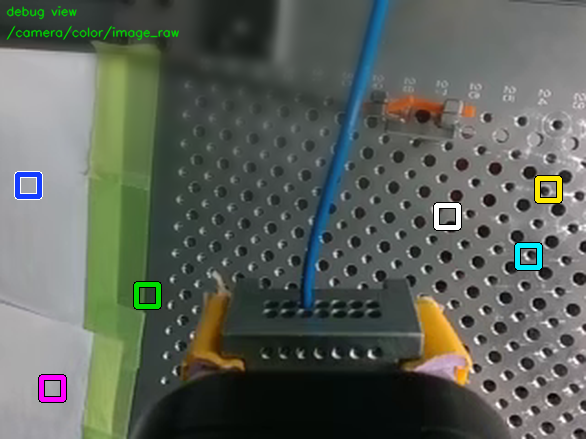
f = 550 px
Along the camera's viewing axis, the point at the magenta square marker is 460 mm out.
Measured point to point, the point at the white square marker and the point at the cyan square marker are 56 mm apart.
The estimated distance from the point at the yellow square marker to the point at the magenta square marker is 408 mm.
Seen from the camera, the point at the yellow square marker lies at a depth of 333 mm.
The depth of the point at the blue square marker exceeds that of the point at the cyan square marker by 97 mm.
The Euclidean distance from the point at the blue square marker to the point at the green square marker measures 129 mm.
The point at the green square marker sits 420 mm from the camera.
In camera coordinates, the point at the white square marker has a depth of 351 mm.
